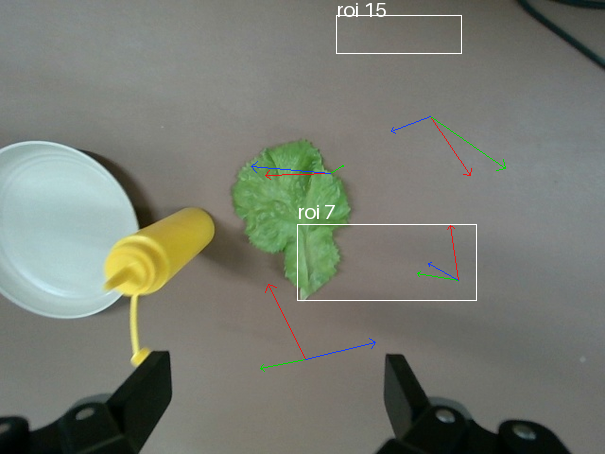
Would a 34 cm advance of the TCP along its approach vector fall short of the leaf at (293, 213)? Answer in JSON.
{"estimate": false}
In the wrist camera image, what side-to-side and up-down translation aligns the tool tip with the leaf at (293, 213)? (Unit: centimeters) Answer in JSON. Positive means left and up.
{"left_cm": -0.1, "up_cm": 5.0}
